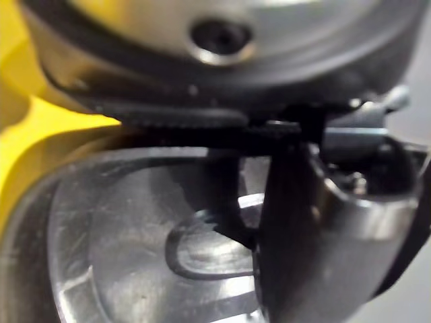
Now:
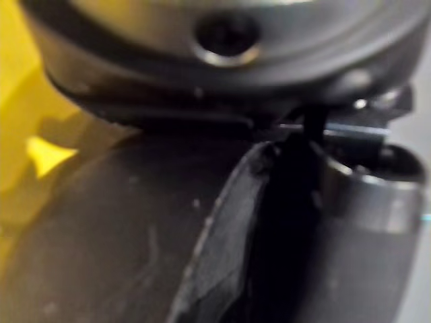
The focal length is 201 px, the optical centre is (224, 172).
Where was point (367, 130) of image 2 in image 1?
moved
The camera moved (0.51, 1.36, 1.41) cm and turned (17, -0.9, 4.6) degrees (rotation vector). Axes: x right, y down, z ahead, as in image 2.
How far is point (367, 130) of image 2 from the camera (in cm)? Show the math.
Same point in image 1: it moved, so can't triangulate
Estimated depth ≈ 4.5 cm
